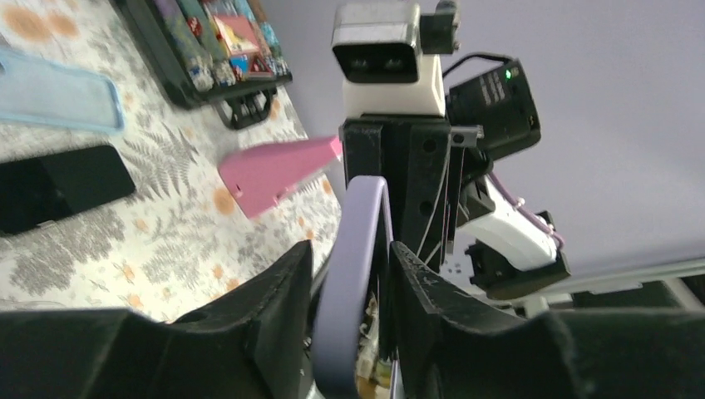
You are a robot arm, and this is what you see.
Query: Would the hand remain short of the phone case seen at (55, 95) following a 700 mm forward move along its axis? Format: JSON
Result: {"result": false}
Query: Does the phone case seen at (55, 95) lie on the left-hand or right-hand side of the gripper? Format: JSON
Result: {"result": "left"}
